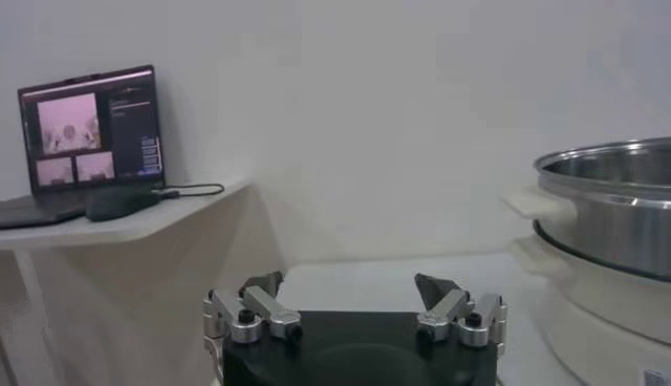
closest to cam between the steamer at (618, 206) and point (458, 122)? the steamer at (618, 206)
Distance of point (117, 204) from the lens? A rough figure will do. Its depth is about 476 millimetres.
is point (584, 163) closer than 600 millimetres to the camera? Yep
